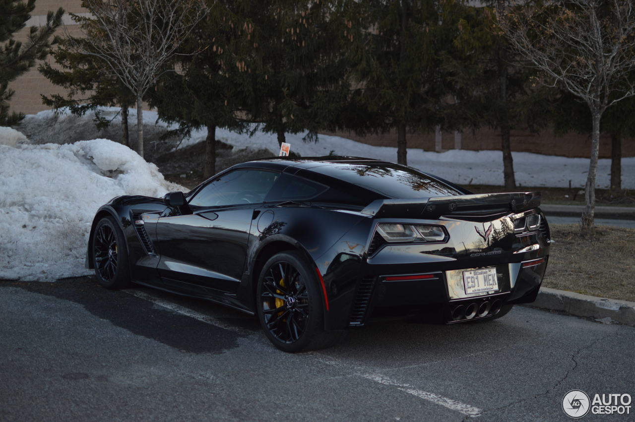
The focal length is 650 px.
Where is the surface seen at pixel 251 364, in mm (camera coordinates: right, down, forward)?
(-441, 1032, 4387)

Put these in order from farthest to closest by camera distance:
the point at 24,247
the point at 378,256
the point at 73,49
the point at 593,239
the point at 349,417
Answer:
1. the point at 73,49
2. the point at 593,239
3. the point at 24,247
4. the point at 378,256
5. the point at 349,417

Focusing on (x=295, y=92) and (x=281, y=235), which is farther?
(x=295, y=92)

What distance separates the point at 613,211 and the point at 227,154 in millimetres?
18980

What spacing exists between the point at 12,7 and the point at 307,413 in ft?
60.3

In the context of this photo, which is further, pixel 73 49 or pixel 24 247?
pixel 73 49

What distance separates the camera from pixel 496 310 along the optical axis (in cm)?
478

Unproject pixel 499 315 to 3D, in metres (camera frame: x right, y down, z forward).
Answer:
(1.53, 0.88, 5.48)

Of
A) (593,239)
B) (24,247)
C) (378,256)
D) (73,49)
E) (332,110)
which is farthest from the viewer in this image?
(73,49)

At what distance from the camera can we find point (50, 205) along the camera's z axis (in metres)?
8.72

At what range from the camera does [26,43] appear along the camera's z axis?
19641 millimetres

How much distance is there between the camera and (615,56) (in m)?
11.4

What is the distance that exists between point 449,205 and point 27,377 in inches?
114

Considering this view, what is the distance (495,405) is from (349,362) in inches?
43.8

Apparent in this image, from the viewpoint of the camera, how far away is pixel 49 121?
36.9 m

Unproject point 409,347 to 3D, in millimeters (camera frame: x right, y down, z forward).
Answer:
(683, 1016, 4852)

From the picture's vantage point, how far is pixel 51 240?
314 inches

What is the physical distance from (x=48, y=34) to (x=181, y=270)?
16.2 meters

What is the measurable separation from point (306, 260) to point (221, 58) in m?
18.5

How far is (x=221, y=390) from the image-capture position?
387 cm

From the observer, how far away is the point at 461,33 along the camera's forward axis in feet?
69.9

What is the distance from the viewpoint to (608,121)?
814 inches

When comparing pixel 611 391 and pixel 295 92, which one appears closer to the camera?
pixel 611 391
